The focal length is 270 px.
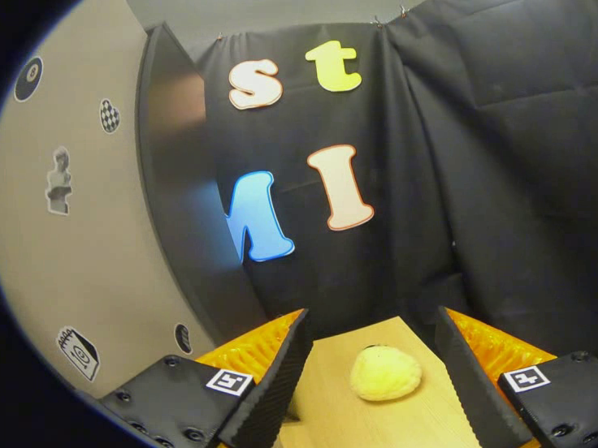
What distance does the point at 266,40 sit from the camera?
0.796 meters

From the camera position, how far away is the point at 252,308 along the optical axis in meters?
0.575

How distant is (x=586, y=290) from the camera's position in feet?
1.061

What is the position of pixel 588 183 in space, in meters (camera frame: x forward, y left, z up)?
(0.288, -0.613, 0.090)

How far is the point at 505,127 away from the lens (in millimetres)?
457

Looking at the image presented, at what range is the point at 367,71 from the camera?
0.818 meters

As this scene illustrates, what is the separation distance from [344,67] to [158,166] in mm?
850

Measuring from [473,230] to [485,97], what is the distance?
441mm

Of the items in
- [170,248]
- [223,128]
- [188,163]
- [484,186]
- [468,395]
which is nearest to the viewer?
[468,395]

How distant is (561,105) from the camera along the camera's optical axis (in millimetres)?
295

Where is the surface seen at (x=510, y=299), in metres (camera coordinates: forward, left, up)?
(0.534, -0.582, -0.270)

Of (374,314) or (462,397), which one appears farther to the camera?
(374,314)

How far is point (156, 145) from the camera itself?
1.020 feet

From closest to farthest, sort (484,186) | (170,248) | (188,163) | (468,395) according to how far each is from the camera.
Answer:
(468,395) → (170,248) → (188,163) → (484,186)

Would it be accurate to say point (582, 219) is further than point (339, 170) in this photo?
No

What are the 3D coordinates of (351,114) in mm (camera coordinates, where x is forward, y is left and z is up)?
(827, -166, 439)

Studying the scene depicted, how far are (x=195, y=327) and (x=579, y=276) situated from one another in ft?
2.675

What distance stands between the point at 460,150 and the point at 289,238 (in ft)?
1.990

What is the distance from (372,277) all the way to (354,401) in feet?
1.639

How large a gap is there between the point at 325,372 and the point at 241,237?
504mm

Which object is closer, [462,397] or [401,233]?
[462,397]

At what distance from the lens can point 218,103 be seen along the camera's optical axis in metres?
0.774

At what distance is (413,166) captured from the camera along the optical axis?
77.8 cm
